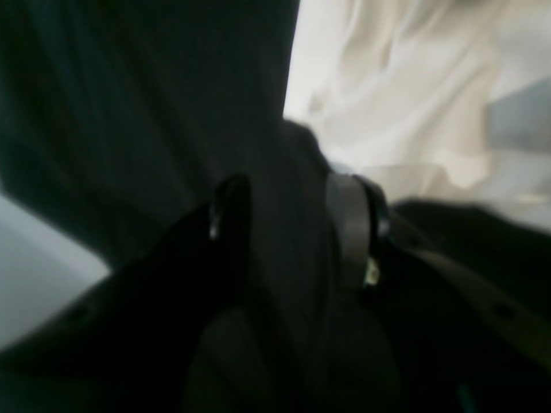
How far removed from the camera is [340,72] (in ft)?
0.55

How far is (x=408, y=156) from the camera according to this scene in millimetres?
169

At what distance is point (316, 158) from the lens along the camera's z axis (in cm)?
20.6

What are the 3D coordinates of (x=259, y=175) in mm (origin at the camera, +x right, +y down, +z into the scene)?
(-11, -23, 236)

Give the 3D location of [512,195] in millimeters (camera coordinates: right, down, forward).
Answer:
(118, -5, 147)

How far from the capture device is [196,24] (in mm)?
205

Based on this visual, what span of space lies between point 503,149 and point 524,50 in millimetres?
43

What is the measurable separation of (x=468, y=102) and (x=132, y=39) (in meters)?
0.23

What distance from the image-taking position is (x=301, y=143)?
206mm

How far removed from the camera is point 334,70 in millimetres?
171

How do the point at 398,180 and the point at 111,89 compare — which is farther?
the point at 111,89

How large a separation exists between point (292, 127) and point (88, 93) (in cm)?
21.0

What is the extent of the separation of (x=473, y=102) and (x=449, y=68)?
0.064 ft

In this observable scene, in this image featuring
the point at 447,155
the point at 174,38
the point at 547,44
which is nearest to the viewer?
the point at 547,44

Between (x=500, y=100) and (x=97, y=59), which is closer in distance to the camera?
(x=500, y=100)

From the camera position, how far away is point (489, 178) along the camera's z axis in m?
0.15

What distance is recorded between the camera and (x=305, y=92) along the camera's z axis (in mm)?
186

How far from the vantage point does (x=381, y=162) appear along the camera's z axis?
0.589ft

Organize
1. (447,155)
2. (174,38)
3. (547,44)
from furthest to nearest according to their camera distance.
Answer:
(174,38) > (447,155) > (547,44)

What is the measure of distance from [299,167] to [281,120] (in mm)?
34

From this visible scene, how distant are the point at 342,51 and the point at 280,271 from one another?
184 mm

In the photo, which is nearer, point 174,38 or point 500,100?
point 500,100

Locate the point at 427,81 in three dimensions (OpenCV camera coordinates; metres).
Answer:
(0.074, -0.061, 0.146)
